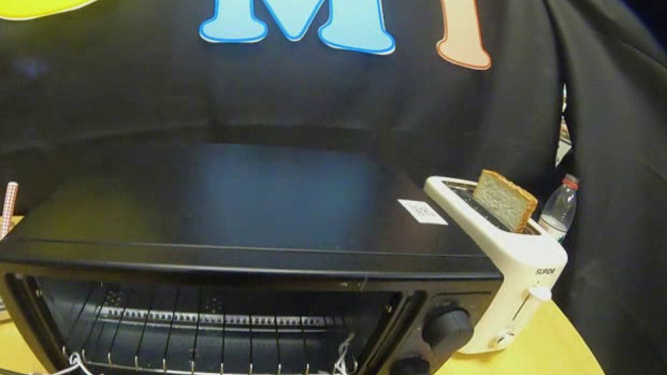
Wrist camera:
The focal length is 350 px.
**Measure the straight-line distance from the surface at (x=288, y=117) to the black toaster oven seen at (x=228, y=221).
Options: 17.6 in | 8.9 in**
17.6 in

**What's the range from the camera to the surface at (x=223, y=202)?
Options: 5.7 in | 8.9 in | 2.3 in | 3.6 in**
8.9 in

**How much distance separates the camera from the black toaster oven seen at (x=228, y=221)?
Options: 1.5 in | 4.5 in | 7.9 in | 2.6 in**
7.9 in

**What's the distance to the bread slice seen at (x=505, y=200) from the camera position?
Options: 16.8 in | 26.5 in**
16.8 in

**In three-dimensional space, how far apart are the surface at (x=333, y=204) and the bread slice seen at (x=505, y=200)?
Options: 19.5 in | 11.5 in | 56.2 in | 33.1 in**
11.5 in

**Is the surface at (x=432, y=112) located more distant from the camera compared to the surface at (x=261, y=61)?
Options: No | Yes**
Yes

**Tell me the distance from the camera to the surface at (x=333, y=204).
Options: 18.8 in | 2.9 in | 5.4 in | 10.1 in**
10.1 in

